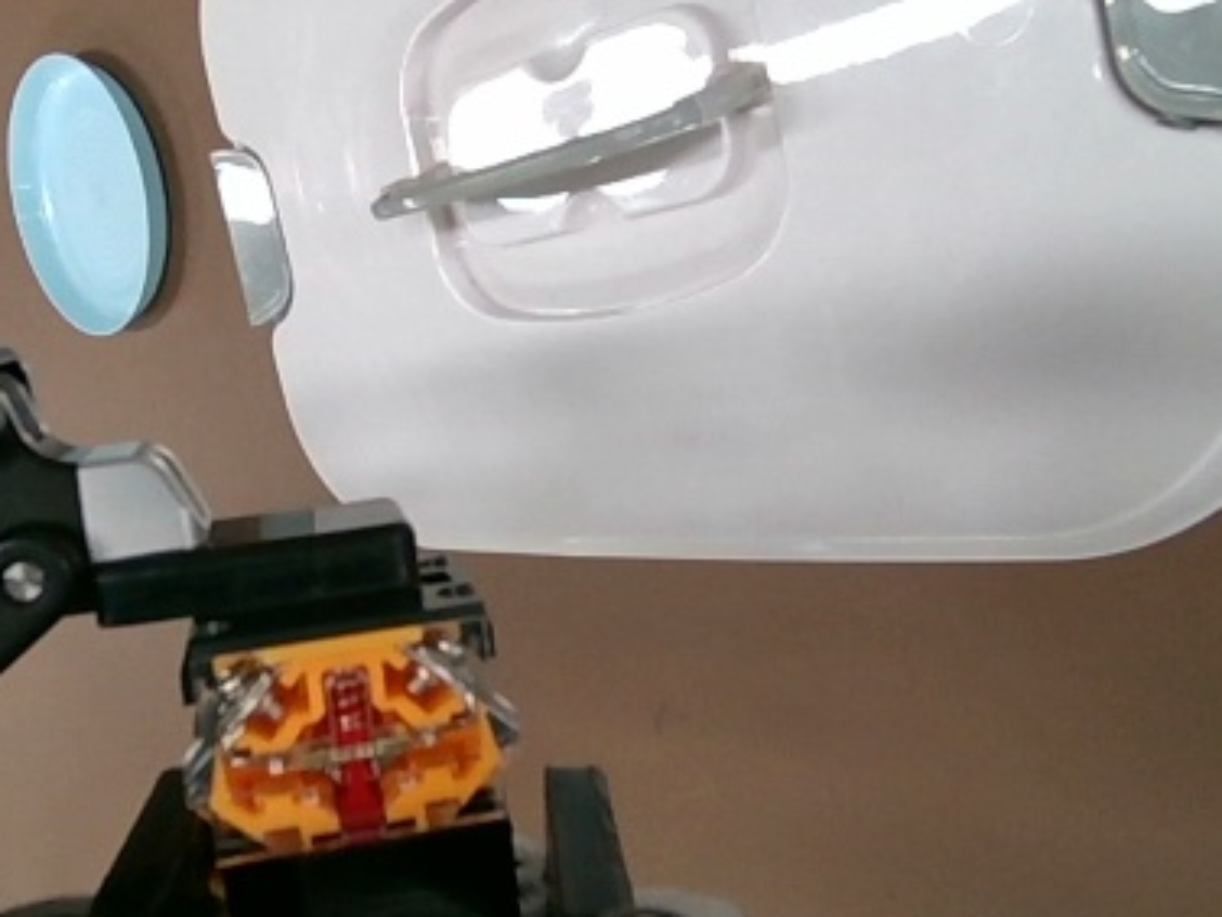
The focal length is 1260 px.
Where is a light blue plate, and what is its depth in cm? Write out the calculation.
Pixel: (82, 157)
Edges: (71, 56), (106, 334)
Apparent span = √((106 - 71)² + (334 - 56)²) = 280 px
Actual span ≈ 18.4 cm
Depth = focal length · actual span / apparent span = 1260 · 18.4 / 280 = 82.8 cm
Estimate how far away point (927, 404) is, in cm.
28.3
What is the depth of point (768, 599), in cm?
52.1
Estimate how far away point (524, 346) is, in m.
0.371
